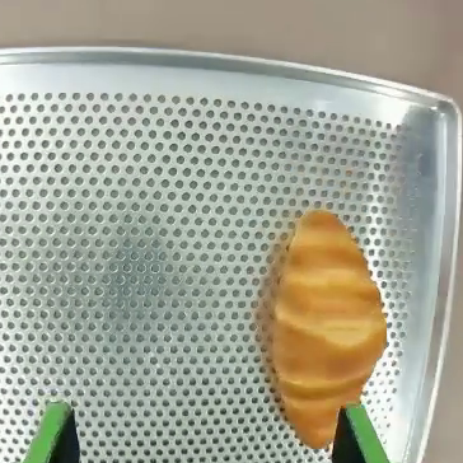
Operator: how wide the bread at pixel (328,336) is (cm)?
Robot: 6 cm.
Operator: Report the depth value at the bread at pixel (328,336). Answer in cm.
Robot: 24 cm.
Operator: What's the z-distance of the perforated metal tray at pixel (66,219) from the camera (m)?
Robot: 0.25 m.
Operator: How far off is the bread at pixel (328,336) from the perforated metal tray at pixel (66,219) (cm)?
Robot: 16 cm.
